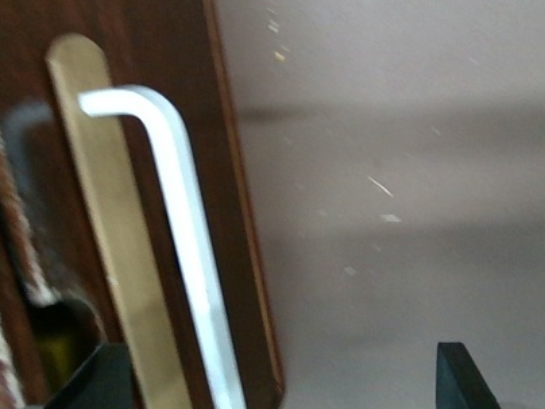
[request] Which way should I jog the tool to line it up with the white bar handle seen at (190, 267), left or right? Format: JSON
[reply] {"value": "left"}
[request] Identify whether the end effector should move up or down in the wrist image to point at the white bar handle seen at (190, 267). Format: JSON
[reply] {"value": "up"}
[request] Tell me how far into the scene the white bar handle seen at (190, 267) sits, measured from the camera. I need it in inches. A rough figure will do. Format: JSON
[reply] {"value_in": 8}
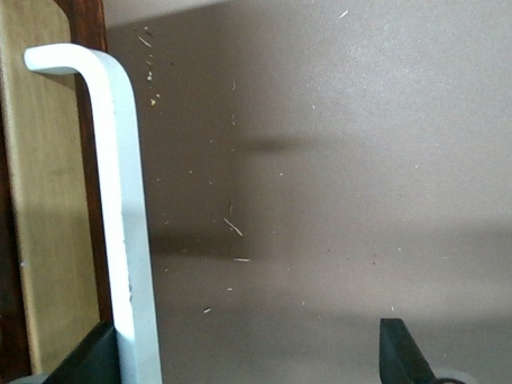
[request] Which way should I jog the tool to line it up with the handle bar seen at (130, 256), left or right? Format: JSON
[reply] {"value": "left"}
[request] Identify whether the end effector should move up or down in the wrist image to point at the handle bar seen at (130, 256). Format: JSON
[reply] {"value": "up"}
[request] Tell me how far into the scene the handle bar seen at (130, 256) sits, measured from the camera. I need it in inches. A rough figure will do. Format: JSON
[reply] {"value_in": 6}
